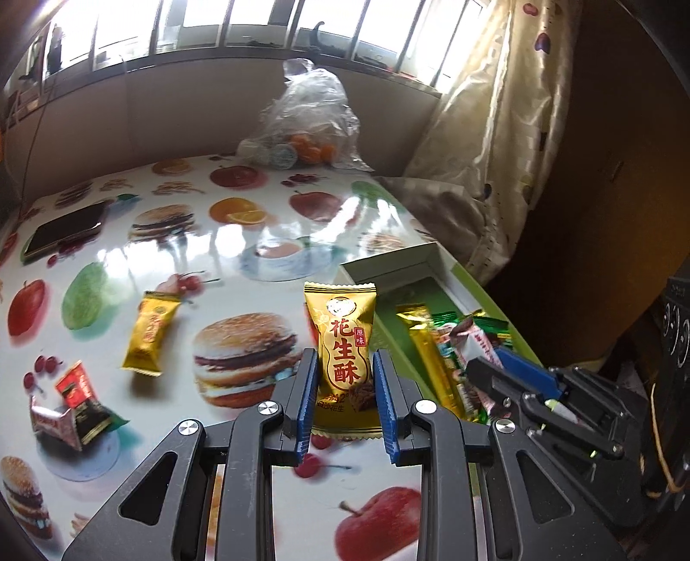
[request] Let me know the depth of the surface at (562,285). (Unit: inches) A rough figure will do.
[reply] 26 inches
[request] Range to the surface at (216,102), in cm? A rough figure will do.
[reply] 38 centimetres
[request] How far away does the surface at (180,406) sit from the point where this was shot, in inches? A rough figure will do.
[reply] 6 inches
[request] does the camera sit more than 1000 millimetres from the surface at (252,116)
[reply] no
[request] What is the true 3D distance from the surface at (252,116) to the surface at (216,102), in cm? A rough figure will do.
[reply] 8 centimetres
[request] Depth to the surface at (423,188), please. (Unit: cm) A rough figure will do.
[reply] 61 centimetres
